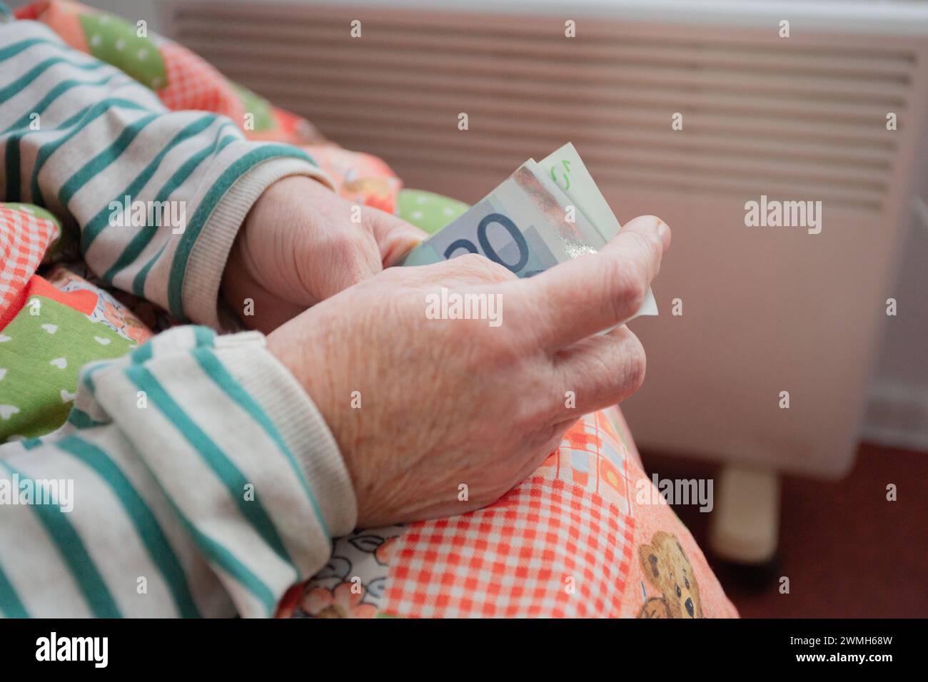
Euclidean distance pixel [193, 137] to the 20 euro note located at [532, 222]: 14.1 cm.
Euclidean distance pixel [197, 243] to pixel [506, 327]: 15.3 cm.
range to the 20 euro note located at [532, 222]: 43.8 cm.
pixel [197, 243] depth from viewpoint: 45.2 cm.
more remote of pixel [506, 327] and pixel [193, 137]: Pixel [193, 137].
